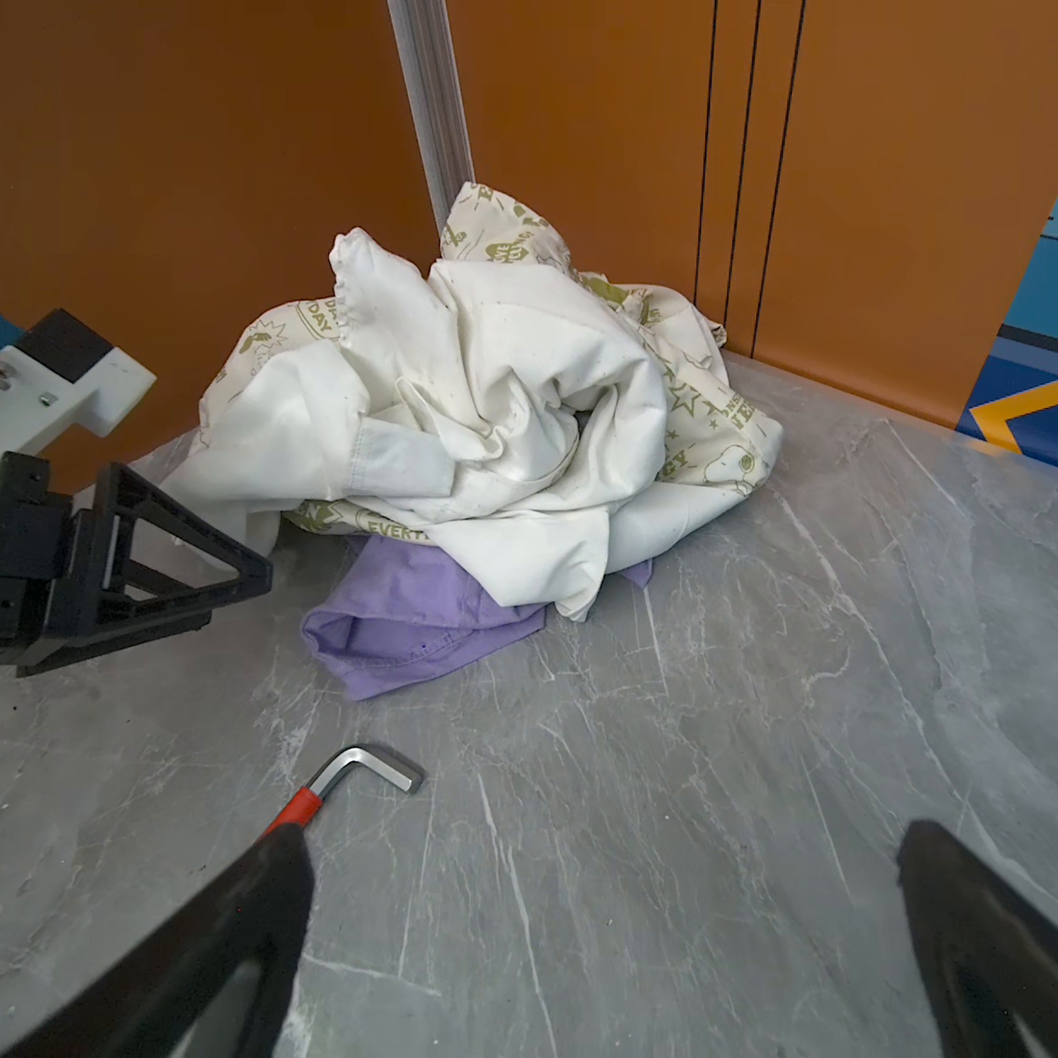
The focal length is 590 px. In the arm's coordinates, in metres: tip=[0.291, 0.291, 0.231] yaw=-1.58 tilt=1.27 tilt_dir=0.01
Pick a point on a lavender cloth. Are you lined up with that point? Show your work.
Lavender cloth: pixel (409, 619)
Going straight down, the gripper lands at: (627, 1045)
Offset right in the image ≈ -0.121 m
Offset up in the image ≈ 0.178 m
Image right, in the arm's axes = (cos(yaw), sin(yaw)) = (cos(-1.58), sin(-1.58)) = (-0.009, -1.000)
Image up, in the arm's axes = (-sin(yaw), cos(yaw)) = (1.000, -0.009)
Move = offset right · image right + offset up · image up = -0.121 · (-0.009, -1.000) + 0.178 · (1.000, -0.009) = (0.179, 0.119) m
New position = tip + move = (0.291, 0.291) + (0.179, 0.119) = (0.470, 0.410) m
Distance to move = √(0.179² + 0.119²) = 0.215 m
Lined up (within 0.02 m)? 0.215 ≥ 0.02, so no
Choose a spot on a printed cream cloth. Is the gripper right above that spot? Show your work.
Printed cream cloth: pixel (510, 416)
Going straight down, the gripper lands at: (627, 1045)
Offset right in the image ≈ -0.055 m
Offset up in the image ≈ 0.245 m
Image right, in the arm's axes = (cos(yaw), sin(yaw)) = (cos(-1.58), sin(-1.58)) = (-0.009, -1.000)
Image up, in the arm's axes = (-sin(yaw), cos(yaw)) = (1.000, -0.009)
Move = offset right · image right + offset up · image up = -0.055 · (-0.009, -1.000) + 0.245 · (1.000, -0.009) = (0.245, 0.053) m
New position = tip + move = (0.291, 0.291) + (0.245, 0.053) = (0.536, 0.344) m
Distance to move = √(0.245² + 0.053²) = 0.251 m
Lined up (within 0.02 m)? 0.251 ≥ 0.02, so no
